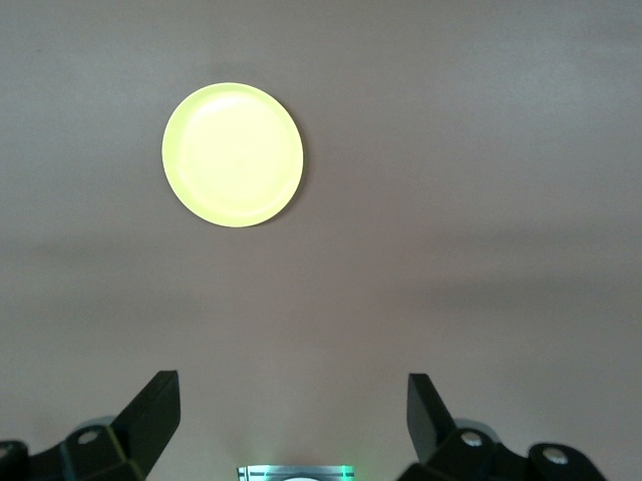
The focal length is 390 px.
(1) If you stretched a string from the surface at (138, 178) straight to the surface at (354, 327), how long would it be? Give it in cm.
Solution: Approximately 37.3 centimeters
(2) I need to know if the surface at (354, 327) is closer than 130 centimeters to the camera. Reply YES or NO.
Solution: YES
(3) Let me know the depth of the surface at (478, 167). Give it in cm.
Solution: Approximately 51.9 centimeters
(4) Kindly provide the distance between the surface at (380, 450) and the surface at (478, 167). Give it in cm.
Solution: Approximately 46.9 centimeters
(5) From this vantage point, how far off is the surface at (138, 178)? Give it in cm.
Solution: Approximately 53.4 centimeters
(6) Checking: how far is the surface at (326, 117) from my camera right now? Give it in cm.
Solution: Approximately 50.9 centimeters
